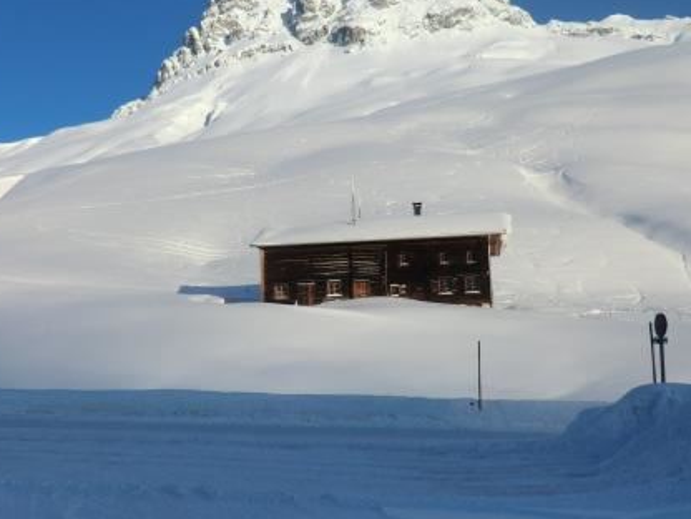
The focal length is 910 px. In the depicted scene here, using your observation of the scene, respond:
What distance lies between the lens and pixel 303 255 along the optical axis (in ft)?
139

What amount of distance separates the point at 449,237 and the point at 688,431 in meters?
31.6

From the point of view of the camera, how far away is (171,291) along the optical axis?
42.4 m

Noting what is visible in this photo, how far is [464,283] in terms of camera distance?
41.2 metres

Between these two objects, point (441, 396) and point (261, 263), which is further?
point (261, 263)

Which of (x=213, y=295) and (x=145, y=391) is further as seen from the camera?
(x=213, y=295)

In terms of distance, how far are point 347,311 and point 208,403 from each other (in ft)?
57.4

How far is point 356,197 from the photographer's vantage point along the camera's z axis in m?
66.4

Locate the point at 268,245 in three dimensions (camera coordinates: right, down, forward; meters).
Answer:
(-3.57, -0.65, 41.99)

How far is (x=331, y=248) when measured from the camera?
42278 mm

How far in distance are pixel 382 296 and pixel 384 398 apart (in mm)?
22831

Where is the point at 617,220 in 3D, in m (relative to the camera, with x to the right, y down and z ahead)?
(16.85, -2.43, 57.82)

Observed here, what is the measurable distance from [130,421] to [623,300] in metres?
31.1

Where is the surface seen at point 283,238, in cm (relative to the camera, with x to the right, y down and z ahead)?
(-292, -97, 4246)

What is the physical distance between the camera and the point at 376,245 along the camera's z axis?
139 ft

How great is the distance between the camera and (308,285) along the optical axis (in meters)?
41.9

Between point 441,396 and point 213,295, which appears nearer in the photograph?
point 441,396

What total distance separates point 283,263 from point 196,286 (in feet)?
17.8

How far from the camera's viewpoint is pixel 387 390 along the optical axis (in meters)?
23.0

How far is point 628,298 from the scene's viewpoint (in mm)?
42370

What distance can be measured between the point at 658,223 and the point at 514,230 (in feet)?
28.0
